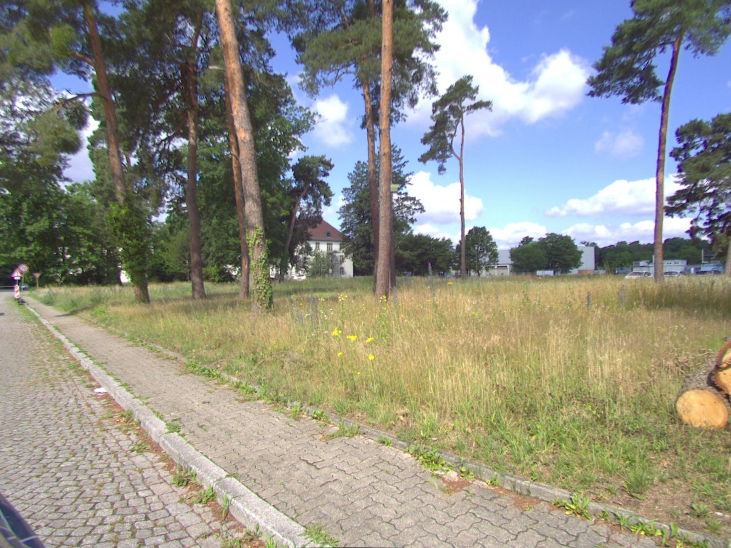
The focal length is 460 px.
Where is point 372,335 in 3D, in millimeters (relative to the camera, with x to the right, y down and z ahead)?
(104, 970, 7343)

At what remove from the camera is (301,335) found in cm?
733

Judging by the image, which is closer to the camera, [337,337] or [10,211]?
[337,337]

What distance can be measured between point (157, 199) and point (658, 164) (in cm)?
2950

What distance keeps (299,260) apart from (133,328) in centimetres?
5303

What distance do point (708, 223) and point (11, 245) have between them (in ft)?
243

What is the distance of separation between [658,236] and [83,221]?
64.6 metres

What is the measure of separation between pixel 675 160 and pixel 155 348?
41.2m

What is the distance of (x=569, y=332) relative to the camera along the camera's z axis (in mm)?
5653

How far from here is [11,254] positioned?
55.2 metres

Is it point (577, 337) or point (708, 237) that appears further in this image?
point (708, 237)

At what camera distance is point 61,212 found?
59.4m

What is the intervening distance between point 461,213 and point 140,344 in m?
43.2

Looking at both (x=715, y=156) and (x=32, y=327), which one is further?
(x=715, y=156)

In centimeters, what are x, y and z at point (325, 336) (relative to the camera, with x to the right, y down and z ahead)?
(-63, 94, 706)

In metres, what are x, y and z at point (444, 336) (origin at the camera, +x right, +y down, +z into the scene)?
(1.18, 0.91, 6.84)

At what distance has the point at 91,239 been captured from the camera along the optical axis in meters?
65.0

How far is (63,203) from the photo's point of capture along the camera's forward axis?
5694cm

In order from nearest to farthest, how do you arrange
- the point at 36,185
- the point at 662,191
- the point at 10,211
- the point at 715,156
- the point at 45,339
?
the point at 45,339
the point at 36,185
the point at 662,191
the point at 715,156
the point at 10,211

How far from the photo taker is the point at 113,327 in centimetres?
1336

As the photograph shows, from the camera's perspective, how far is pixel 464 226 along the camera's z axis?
49.9m

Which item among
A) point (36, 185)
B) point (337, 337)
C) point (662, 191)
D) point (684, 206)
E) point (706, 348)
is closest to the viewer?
point (706, 348)

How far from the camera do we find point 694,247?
36.4 meters
